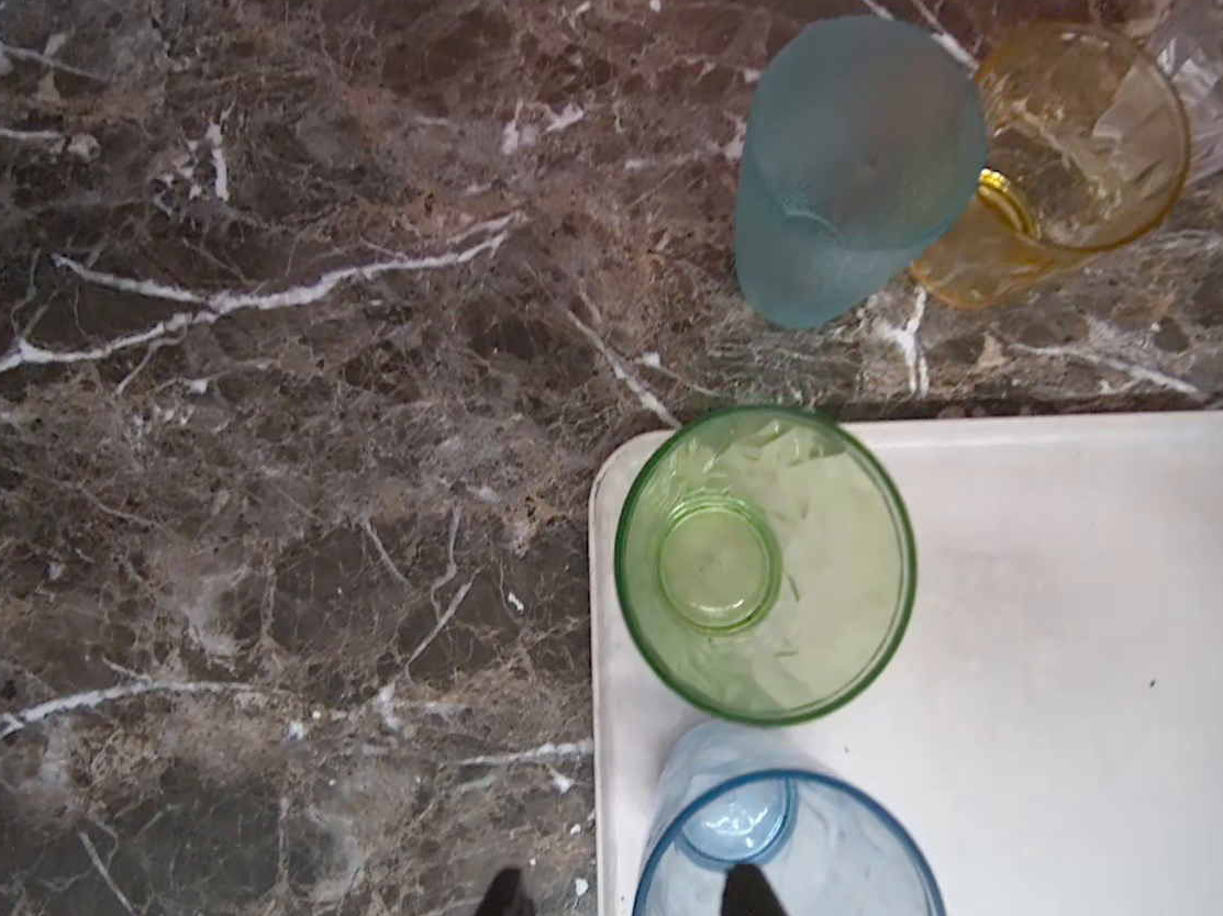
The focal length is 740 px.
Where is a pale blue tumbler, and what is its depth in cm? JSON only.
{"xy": [864, 140], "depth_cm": 24.9}
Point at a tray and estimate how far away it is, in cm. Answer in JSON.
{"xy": [1164, 730], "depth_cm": 33.1}
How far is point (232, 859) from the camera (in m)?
0.340
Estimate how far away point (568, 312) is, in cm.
36.4
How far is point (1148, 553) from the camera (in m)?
0.339
